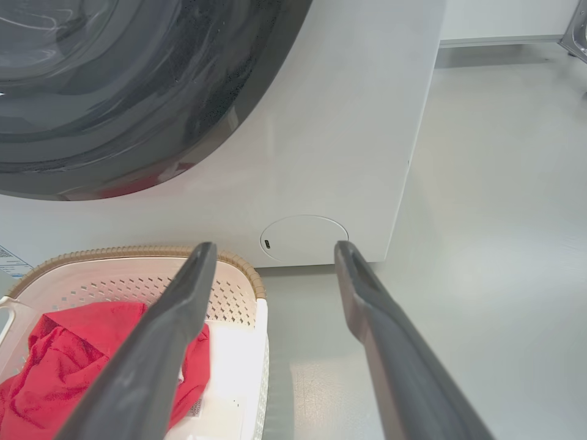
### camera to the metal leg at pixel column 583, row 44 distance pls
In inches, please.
I'd say 28.7 inches.

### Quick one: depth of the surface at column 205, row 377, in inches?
Close to 12.8 inches.

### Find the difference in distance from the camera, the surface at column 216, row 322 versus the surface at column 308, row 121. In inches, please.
3.6 inches.

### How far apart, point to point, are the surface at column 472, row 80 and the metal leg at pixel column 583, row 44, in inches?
I get 10.3 inches.

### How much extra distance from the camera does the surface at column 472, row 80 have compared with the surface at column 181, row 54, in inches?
21.2 inches, approximately.

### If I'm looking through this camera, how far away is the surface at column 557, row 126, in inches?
Looks like 23.8 inches.

